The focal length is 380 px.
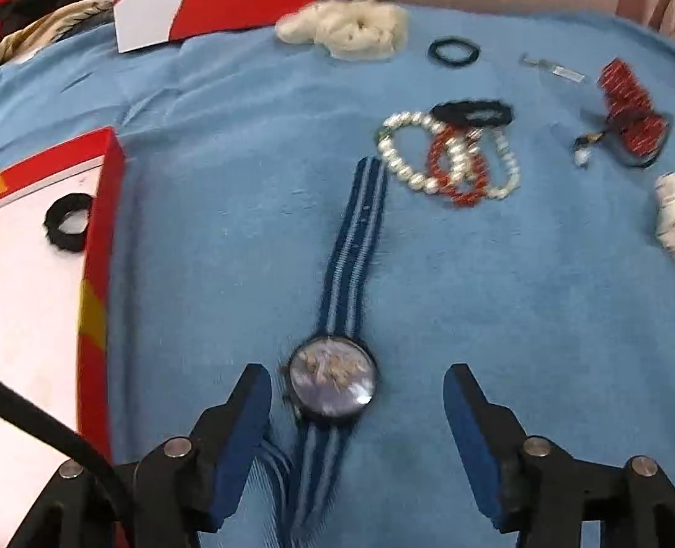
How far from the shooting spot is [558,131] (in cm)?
25.1

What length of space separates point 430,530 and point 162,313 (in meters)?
0.16

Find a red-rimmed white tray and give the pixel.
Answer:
(98, 243)

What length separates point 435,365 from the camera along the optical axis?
0.16 meters

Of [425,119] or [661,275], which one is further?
[425,119]

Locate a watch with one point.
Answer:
(334, 378)

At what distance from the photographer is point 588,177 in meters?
0.23

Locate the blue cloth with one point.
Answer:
(486,330)

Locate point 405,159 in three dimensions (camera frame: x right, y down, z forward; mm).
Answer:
(43, -73, 232)

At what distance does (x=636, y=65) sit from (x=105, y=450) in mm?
676

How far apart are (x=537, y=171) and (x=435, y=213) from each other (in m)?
0.09

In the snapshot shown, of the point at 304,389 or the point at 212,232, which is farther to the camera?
the point at 212,232

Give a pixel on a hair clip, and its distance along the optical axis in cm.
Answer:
[554,70], 31.3 cm

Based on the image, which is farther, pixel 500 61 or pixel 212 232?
pixel 500 61

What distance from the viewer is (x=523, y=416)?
5.82 inches

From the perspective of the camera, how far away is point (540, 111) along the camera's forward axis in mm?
265

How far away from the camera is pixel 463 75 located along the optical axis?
0.29m

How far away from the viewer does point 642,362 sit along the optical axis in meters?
0.15

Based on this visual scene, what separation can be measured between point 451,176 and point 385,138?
5.0cm

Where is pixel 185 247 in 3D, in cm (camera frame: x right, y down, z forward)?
(-8.4, -1.5, 19.8)

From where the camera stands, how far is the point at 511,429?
0.260ft

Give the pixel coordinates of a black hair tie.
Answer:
(71,222)
